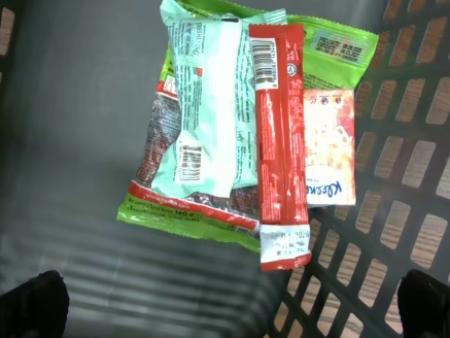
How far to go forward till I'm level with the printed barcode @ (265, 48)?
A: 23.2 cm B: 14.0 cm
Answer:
B
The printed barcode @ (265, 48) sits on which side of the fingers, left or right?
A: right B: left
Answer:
A
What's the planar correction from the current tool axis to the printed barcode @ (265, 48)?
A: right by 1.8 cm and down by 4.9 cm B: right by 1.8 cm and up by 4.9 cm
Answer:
B
